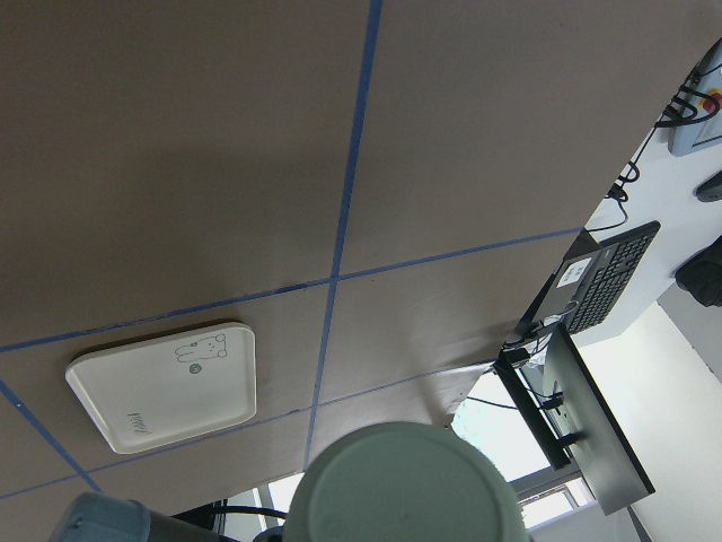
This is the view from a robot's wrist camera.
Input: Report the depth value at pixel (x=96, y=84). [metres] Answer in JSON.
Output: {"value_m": 0.369}
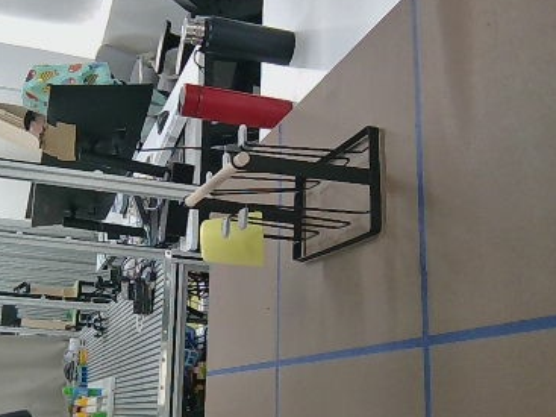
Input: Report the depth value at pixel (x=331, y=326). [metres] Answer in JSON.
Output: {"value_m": 0.927}
